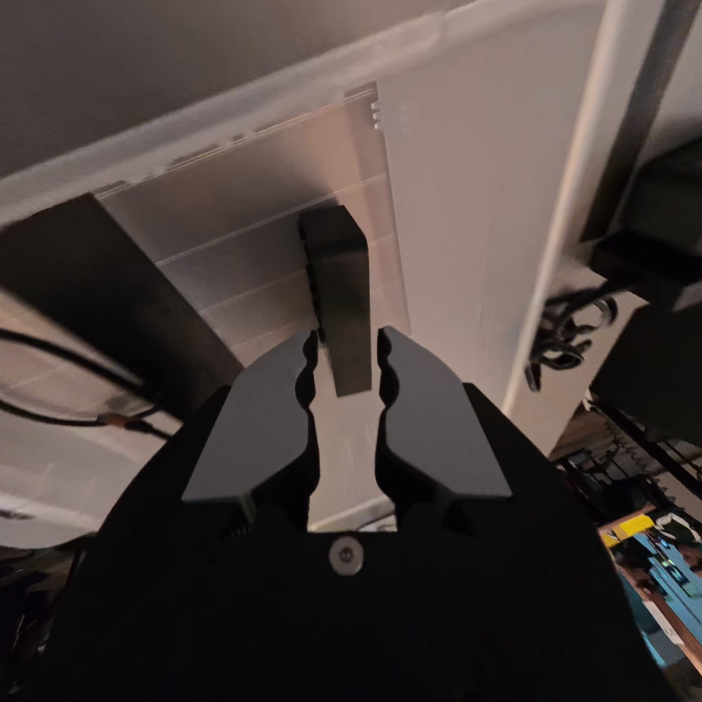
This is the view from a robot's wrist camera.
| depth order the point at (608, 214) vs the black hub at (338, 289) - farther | The point at (608, 214) |
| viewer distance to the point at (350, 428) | 320mm |
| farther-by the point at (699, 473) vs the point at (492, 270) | 2014mm |
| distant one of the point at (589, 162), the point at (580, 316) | The point at (580, 316) |
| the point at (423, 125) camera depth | 147mm |
